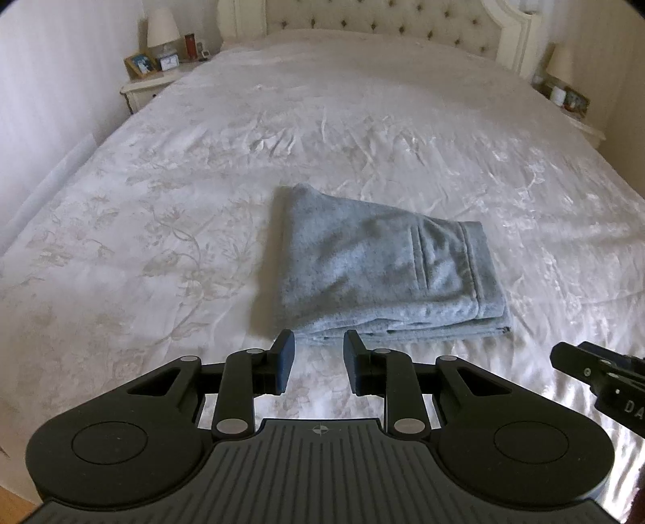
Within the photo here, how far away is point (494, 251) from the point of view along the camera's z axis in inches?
16.13

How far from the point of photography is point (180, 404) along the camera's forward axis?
69 millimetres

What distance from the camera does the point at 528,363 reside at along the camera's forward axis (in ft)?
0.976

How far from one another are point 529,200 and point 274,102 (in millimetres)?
660

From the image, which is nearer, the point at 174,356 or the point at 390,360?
the point at 390,360

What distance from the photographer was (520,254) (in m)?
0.408

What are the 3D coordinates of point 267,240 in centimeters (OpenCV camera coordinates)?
(-7.2, -4.5, 41.0)

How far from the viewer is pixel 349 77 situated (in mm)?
829

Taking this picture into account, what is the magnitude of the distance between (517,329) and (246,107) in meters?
0.767

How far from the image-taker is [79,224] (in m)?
0.411

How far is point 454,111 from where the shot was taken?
739 millimetres

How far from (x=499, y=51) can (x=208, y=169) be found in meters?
1.719

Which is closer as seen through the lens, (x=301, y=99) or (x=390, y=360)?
(x=390, y=360)

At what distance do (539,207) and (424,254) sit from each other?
0.354 m

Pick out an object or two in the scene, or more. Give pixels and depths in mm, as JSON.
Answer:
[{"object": "pants", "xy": [386, 274], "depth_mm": 351}, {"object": "bed", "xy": [169, 225], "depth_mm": 421}, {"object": "nightstand", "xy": [148, 86], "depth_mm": 1219}]

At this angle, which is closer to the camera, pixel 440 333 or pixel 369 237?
pixel 440 333

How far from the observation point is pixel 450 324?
31.8 centimetres

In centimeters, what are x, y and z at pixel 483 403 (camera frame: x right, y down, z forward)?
(4.3, 3.5, 6.5)
